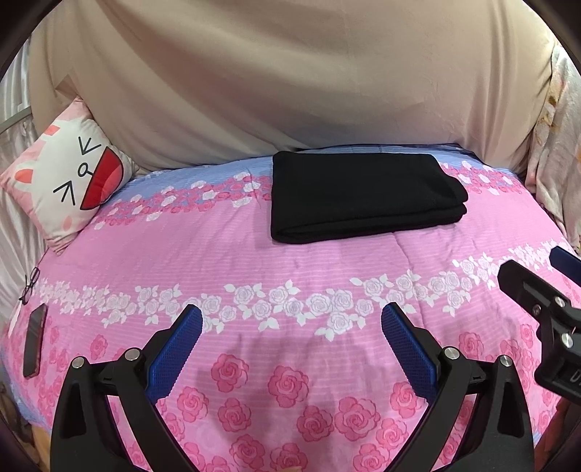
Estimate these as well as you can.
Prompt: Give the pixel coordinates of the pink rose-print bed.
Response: x=254, y=261

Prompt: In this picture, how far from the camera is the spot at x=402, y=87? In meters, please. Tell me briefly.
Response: Roughly 0.302 m from the viewpoint.

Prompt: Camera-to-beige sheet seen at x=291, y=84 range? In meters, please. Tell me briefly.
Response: Depth: 0.313 m.

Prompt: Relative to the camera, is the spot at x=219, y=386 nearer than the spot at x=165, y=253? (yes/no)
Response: yes

